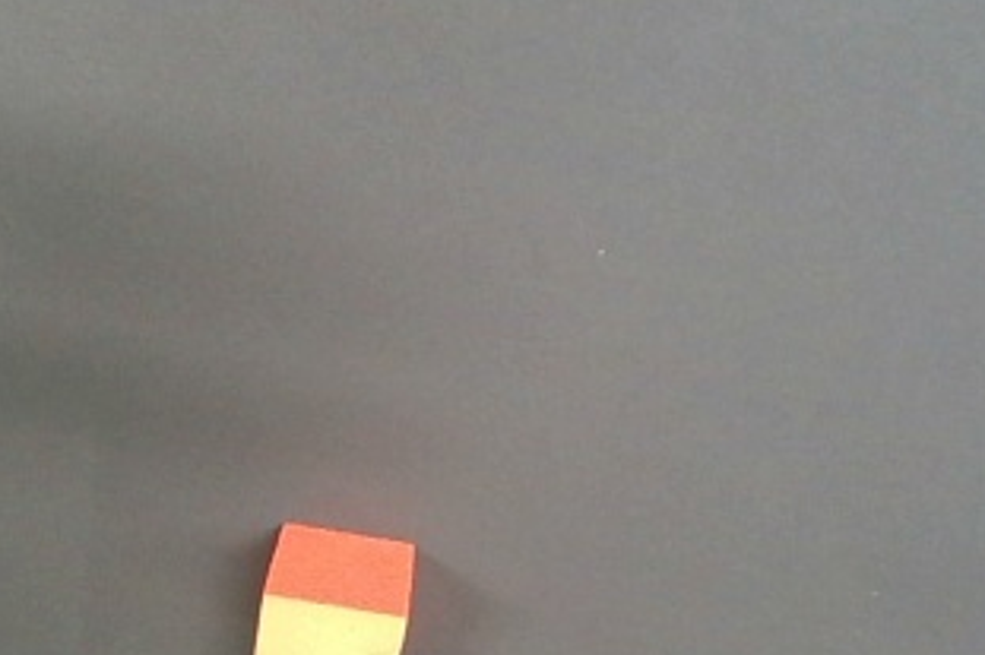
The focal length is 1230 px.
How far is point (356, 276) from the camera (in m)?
0.498
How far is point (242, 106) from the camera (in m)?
0.473
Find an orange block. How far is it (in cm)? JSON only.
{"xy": [337, 590], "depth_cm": 51.1}
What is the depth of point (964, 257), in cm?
47.3
